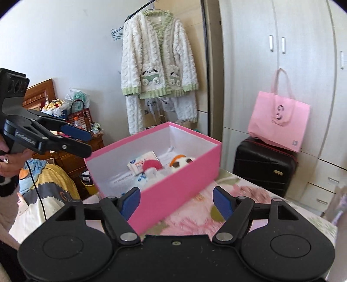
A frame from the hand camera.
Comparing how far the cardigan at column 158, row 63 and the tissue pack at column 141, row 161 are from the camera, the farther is the cardigan.
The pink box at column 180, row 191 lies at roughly 0.330 m from the camera.
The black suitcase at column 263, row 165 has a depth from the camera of 0.760 m.
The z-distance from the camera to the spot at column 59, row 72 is 1.014 m.
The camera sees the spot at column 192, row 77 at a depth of 1.067 m.
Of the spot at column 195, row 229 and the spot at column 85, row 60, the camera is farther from the spot at column 85, row 60.
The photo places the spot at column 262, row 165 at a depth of 0.766 m.
